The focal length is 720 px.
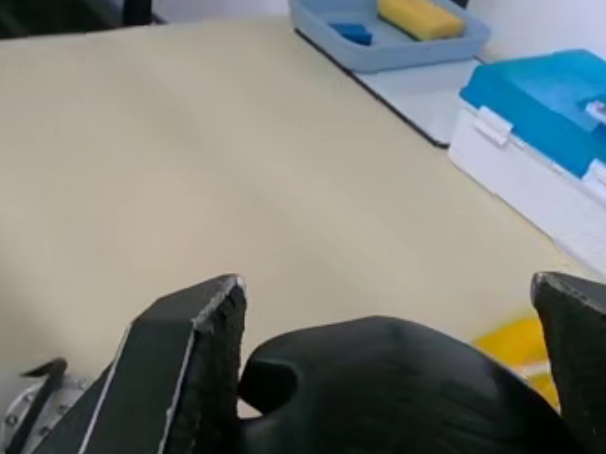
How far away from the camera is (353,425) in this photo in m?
0.072

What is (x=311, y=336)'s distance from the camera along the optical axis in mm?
81

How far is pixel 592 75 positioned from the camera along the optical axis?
2.314ft

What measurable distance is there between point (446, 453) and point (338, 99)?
2.457 ft

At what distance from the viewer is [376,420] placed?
0.073 meters

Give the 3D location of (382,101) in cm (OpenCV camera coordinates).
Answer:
(9.0, -14.3, 81.0)

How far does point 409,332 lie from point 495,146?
0.615 m

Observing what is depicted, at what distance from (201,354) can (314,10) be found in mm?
910

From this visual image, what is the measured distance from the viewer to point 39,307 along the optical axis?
48.8 centimetres

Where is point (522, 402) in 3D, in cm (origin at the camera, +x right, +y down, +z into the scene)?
(2.5, 2.0, 8.0)

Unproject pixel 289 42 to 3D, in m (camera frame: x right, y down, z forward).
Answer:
(-0.017, -0.231, 0.900)

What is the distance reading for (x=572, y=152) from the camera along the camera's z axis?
60.5 centimetres

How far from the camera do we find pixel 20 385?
12.98 inches

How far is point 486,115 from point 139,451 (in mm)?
644

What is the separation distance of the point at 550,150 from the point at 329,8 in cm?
43.5

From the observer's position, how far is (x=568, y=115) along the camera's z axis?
0.614 meters

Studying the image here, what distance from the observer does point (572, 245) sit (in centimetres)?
62.5
